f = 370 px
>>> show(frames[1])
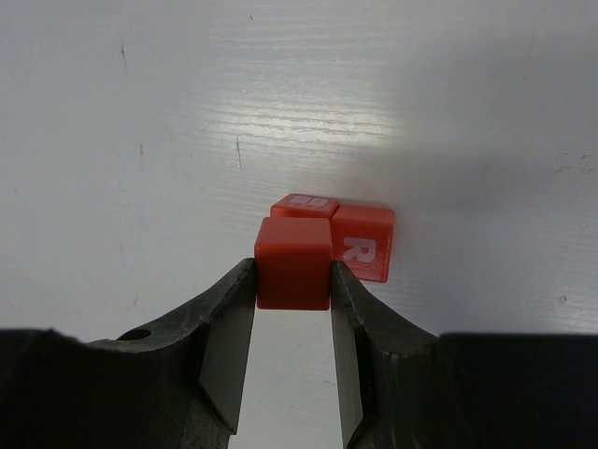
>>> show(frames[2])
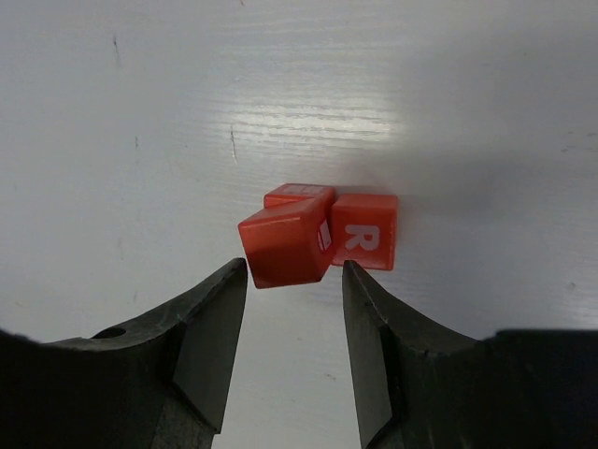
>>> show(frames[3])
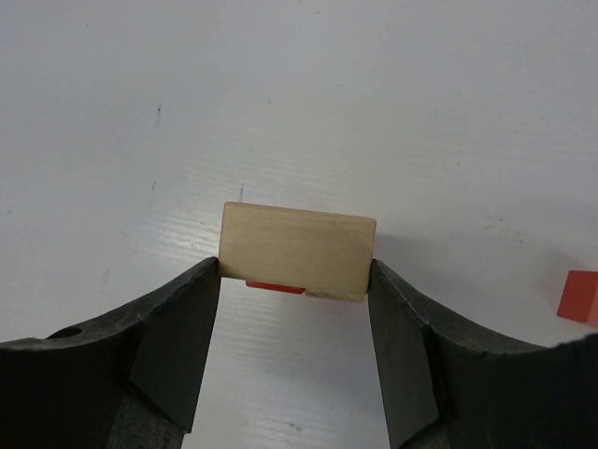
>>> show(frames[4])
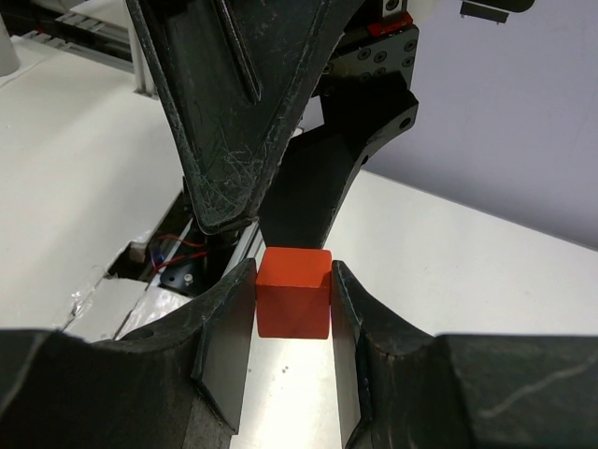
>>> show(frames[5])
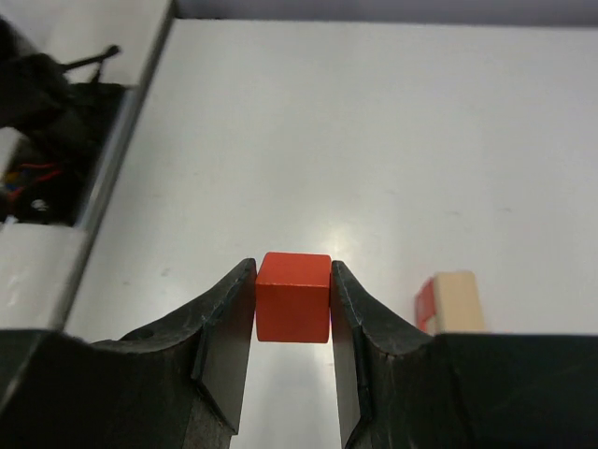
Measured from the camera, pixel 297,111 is 45.5 centimetres away.
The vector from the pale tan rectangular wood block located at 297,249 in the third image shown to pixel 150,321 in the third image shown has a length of 6.6 centimetres.
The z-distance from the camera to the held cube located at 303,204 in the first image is 18.4 centimetres.
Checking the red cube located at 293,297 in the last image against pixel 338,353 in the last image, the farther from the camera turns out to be the red cube located at 293,297 in the last image.
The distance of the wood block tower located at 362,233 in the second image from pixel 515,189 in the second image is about 7.6 centimetres.
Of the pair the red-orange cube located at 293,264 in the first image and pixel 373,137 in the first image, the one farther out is pixel 373,137 in the first image.
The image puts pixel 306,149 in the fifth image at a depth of 42.9 centimetres.
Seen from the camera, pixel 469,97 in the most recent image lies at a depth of 46.0 centimetres.
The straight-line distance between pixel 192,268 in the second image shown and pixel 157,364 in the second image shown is 17.3 centimetres.
